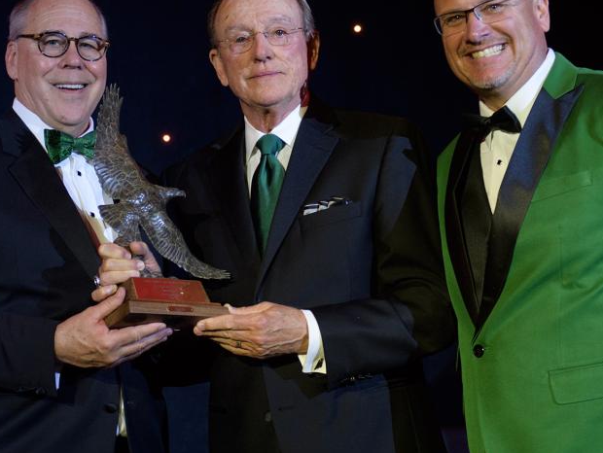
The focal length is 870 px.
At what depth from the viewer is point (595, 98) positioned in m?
1.99

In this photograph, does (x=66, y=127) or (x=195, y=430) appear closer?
(x=66, y=127)

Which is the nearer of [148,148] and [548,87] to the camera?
[548,87]

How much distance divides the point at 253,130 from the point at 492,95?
0.69m

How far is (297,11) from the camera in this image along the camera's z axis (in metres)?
2.54

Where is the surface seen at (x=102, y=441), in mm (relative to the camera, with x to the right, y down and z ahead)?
(-481, 521, 2106)

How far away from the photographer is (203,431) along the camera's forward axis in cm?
407

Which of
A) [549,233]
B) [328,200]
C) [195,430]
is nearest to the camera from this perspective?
[549,233]

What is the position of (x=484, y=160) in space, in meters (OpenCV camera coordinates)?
(0.47, -0.17, 2.23)

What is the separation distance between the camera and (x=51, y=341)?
79.0 inches

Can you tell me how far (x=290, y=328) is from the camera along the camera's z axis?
78.9 inches

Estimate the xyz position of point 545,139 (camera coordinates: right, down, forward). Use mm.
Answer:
(561, -201, 2001)

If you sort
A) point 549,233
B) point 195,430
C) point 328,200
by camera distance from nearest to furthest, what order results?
point 549,233 < point 328,200 < point 195,430

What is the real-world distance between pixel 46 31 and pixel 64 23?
0.06 metres

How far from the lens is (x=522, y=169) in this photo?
1.99m

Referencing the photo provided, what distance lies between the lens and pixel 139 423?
86.6 inches

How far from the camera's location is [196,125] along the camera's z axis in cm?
419

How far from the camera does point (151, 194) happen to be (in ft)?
6.99

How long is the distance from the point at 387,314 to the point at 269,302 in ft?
0.97

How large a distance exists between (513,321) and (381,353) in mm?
333

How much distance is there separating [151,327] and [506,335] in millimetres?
799

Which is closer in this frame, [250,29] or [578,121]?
[578,121]

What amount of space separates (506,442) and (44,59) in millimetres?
1574
